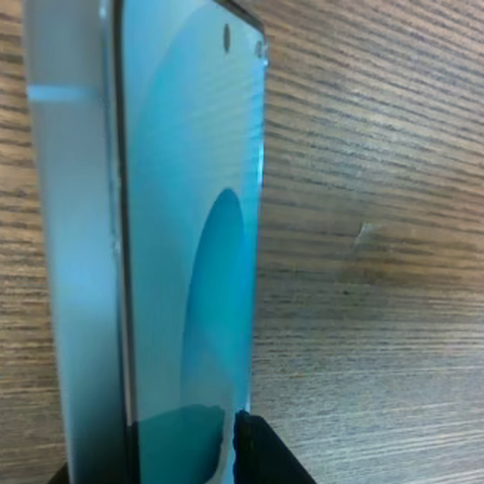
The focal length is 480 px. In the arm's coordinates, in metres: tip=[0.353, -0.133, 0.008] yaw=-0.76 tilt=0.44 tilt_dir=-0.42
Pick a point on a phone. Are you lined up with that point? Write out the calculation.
Phone: pixel (184, 160)
Spot straight below the gripper: (188, 438)
Offset right in the image ≈ -0.004 m
Offset up in the image ≈ 0.055 m
Image right, in the arm's axes = (cos(yaw), sin(yaw)) = (cos(-0.76), sin(-0.76)) = (0.725, -0.689)
Image up, in the arm's axes = (-sin(yaw), cos(yaw)) = (0.689, 0.725)
Move = offset right * image right + offset up * image up = -0.004 * (0.725, -0.689) + 0.055 * (0.689, 0.725) = (0.035, 0.043) m
New position = tip + move = (0.353, -0.133) + (0.035, 0.043) = (0.388, -0.090) m
Length of the move = sqrt(0.035^2 + 0.043^2) = 0.055 m
Lined up (within 0.02 m)? 0.055 >= 0.02, so no
